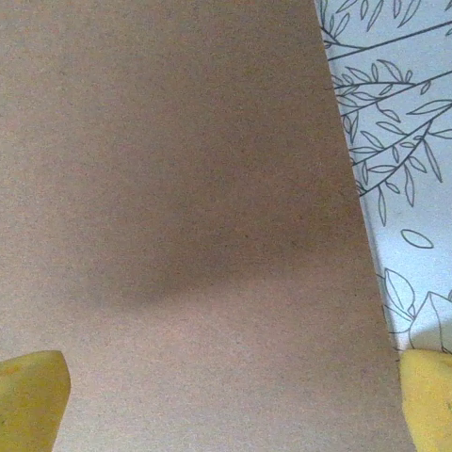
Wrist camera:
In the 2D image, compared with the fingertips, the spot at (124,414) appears lower.
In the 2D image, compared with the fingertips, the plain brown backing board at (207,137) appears higher.
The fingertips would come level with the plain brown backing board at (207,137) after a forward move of 1.5 inches.
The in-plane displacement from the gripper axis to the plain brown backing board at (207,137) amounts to 0.3 inches left and 2.0 inches up.
